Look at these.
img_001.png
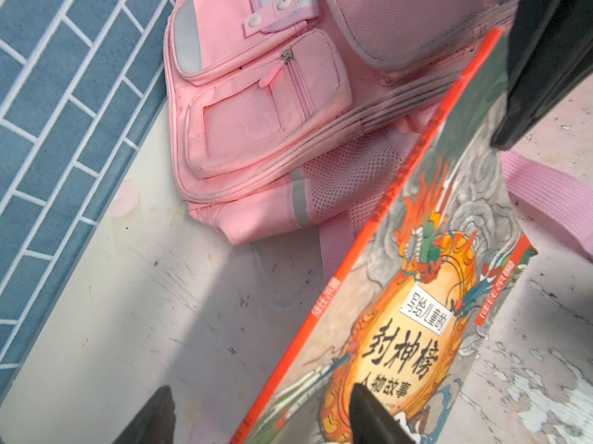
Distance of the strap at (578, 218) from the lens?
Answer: 0.205 meters
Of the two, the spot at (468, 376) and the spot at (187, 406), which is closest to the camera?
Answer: the spot at (468, 376)
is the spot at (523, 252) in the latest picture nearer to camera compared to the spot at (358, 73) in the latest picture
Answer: yes
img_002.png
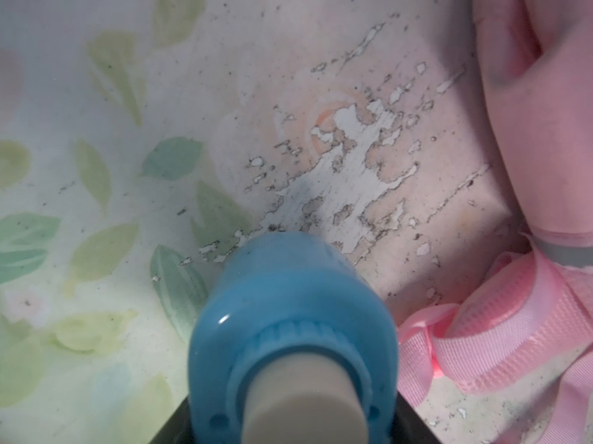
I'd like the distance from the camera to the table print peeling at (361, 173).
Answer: 0.124 meters
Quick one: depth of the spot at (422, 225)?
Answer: 0.134 meters
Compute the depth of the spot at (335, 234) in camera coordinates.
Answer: 0.127 meters
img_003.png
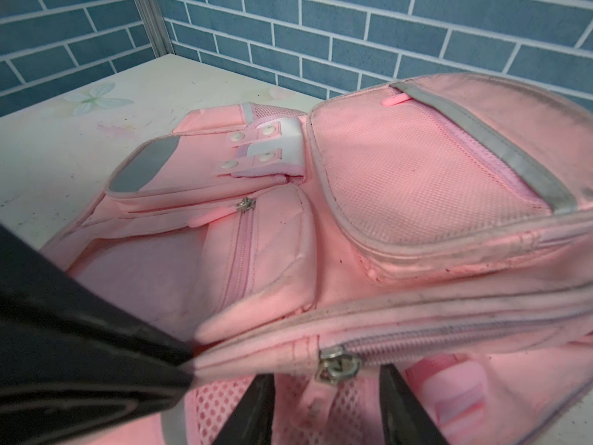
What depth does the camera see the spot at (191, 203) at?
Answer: 0.172 meters
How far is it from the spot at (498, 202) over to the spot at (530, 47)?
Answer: 0.375 meters
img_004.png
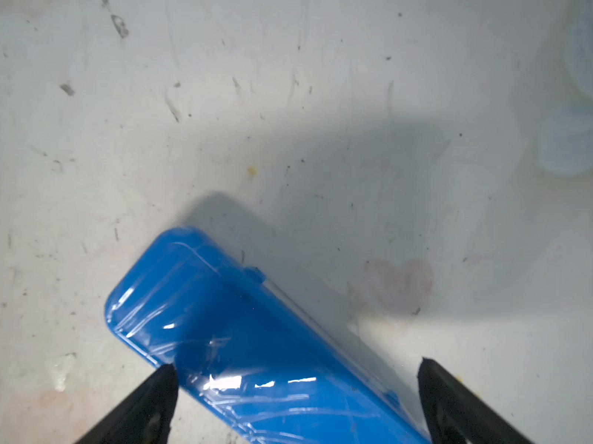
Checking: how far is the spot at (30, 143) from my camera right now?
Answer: 0.104 meters
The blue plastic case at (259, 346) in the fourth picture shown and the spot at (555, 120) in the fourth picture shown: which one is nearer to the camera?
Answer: the blue plastic case at (259, 346) in the fourth picture shown
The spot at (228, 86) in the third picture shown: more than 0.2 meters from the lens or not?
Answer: yes
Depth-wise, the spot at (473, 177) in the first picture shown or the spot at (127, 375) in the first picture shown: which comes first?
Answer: the spot at (473, 177) in the first picture shown
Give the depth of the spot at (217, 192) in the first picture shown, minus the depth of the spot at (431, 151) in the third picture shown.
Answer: 0.111 meters
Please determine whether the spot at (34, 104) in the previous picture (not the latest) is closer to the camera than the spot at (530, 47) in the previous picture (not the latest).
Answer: no
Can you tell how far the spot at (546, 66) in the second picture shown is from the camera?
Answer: 0.085 meters
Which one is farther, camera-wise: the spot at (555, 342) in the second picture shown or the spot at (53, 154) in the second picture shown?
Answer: the spot at (555, 342) in the second picture shown
